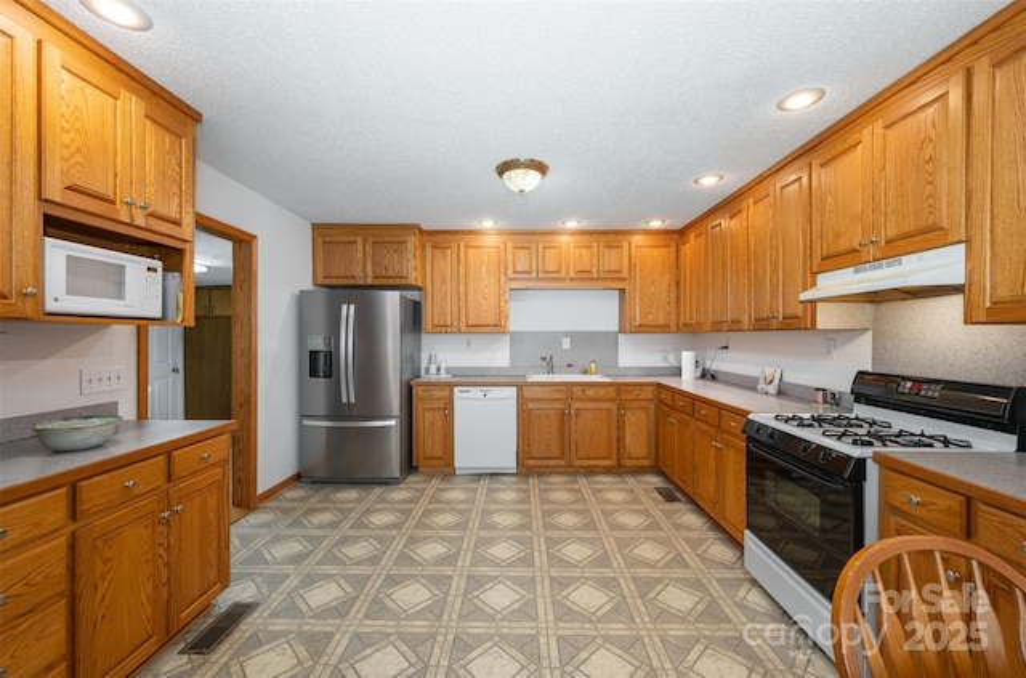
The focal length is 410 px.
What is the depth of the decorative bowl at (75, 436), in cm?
147.3
